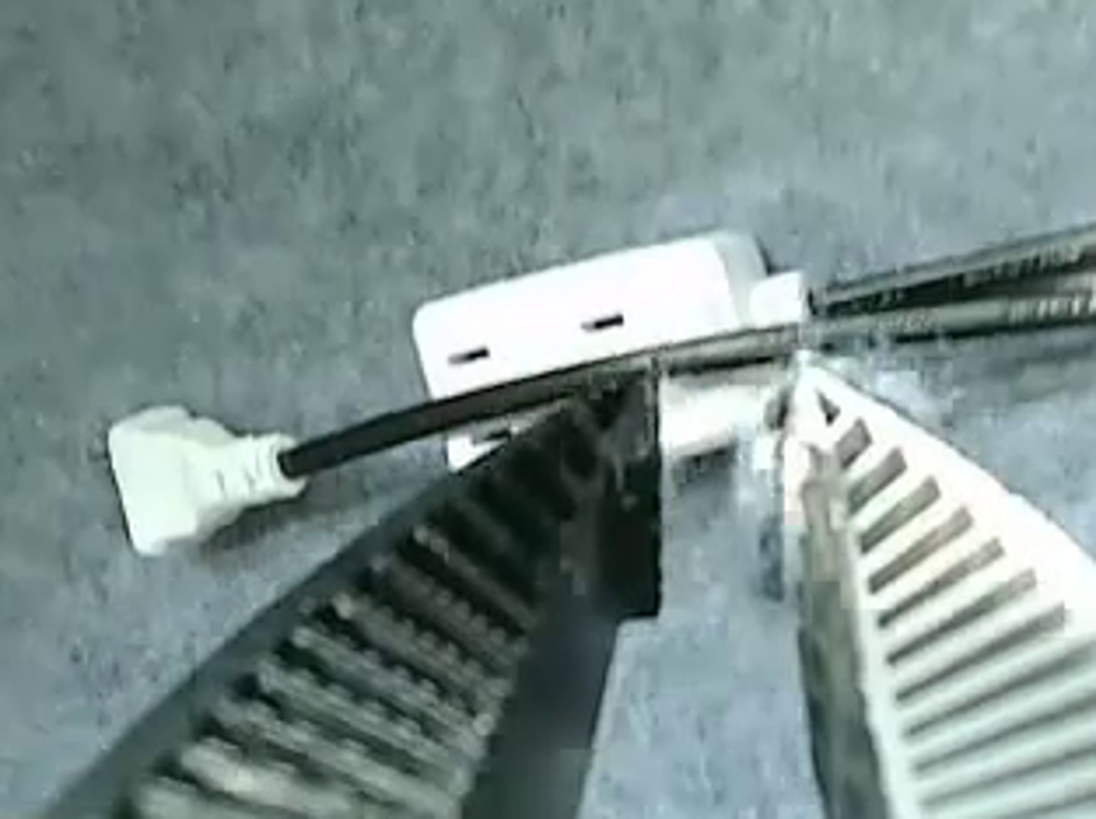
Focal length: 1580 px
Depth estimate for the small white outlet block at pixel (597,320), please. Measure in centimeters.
21.2 centimeters from the camera.
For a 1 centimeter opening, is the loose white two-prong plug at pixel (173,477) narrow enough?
no
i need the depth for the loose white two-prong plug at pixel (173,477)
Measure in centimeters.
Its depth is about 24.9 centimeters.
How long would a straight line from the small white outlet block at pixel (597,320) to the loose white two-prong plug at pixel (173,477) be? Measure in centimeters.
About 8.4 centimeters, straight-line.
